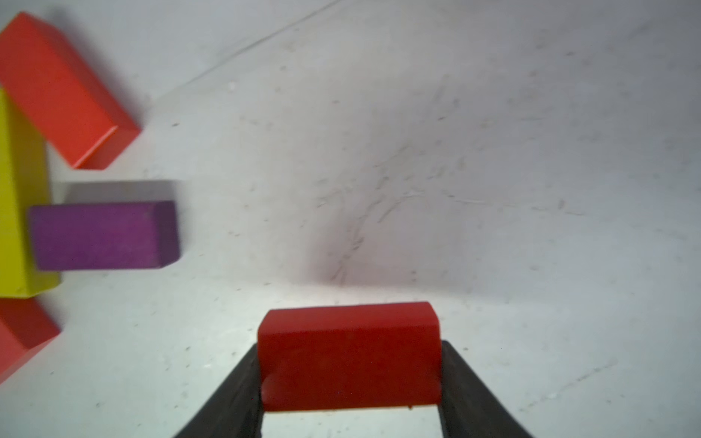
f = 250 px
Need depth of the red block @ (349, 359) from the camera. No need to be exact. about 8 centimeters
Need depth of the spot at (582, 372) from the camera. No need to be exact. about 13 centimeters
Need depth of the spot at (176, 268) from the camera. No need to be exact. about 13 centimeters
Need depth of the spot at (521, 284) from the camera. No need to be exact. about 13 centimeters
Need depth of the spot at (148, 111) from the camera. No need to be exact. about 12 centimeters
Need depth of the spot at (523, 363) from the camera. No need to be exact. about 13 centimeters
